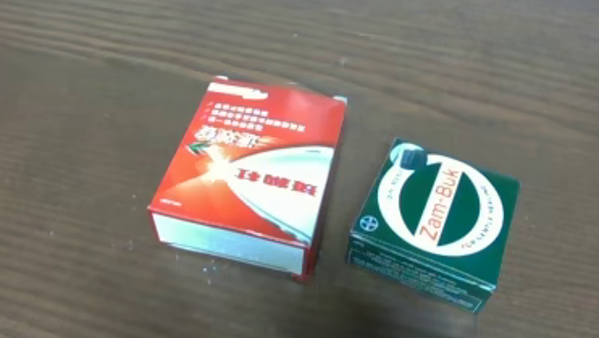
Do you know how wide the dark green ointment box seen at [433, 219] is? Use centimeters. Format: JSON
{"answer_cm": 6.1}
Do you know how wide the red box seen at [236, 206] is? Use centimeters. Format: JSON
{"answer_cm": 6.9}
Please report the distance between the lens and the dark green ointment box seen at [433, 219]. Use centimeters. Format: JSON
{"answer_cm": 22.7}
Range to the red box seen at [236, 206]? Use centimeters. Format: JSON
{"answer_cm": 22.3}
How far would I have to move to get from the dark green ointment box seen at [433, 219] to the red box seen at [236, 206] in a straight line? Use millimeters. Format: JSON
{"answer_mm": 85}
